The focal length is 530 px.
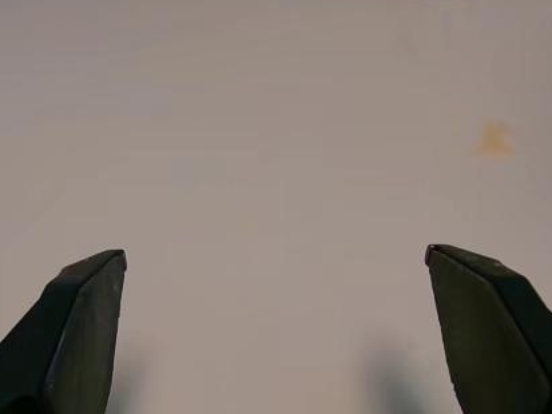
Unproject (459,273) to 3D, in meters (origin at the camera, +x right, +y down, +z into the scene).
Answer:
(0.037, 0.014, 0.109)

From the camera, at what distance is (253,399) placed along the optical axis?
0.153m

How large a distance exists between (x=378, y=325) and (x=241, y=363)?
0.157 feet

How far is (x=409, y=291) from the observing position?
0.188 metres

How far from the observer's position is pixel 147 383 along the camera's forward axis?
15.7 centimetres

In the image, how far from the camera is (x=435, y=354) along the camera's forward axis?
0.165 meters

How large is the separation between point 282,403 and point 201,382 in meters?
0.026

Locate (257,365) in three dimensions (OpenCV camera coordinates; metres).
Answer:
(-0.006, 0.050, 0.163)

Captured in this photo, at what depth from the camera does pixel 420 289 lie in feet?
0.620

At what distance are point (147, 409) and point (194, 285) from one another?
0.175ft

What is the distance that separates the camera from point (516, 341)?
0.283 feet

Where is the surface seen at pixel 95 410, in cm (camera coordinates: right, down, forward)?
(-3.5, 3.9, 9.6)

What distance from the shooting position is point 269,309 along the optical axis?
0.182 m

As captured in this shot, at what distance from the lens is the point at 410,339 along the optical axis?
17.0 centimetres

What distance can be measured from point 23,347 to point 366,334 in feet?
0.384

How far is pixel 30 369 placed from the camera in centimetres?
7.7

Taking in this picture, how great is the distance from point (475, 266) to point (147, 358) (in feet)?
0.352
